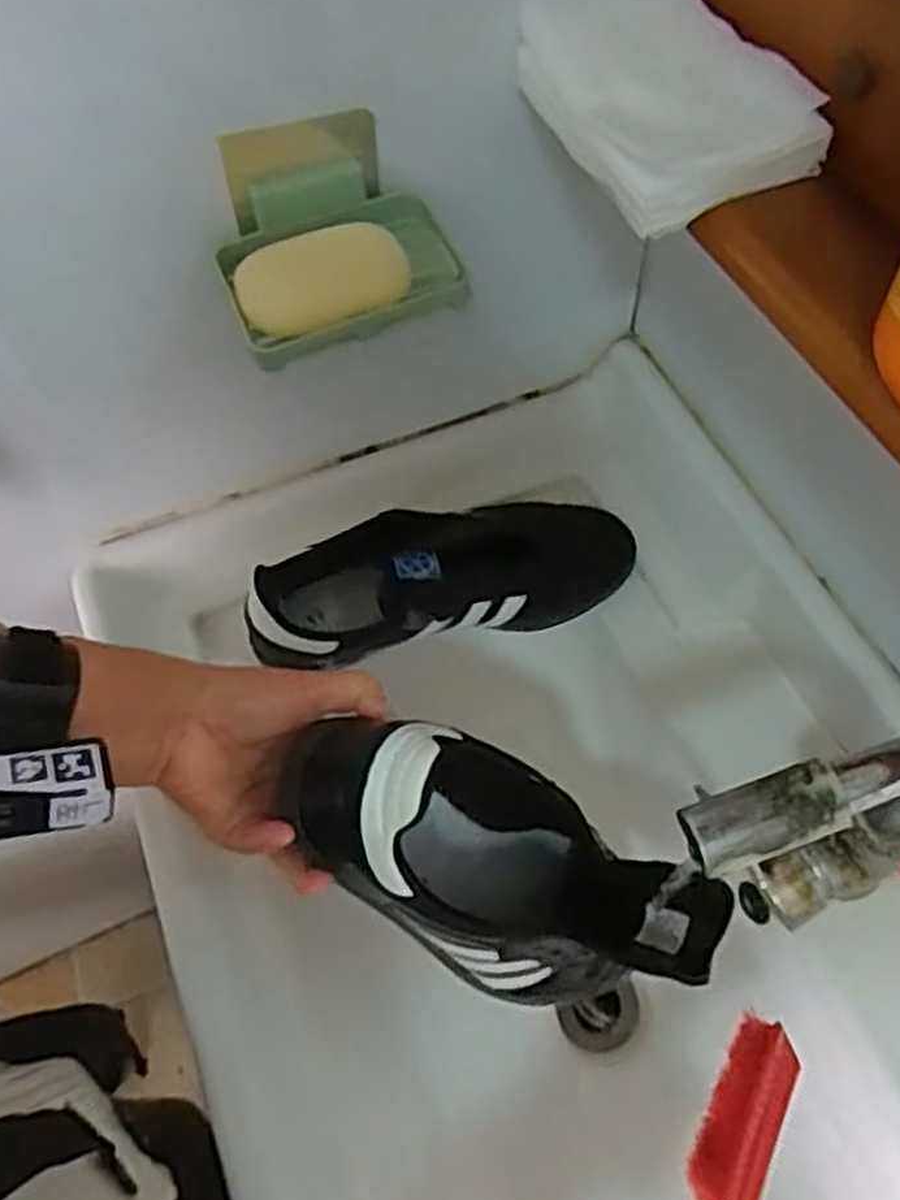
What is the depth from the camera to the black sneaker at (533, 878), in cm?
48.8
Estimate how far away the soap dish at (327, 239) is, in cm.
50.9
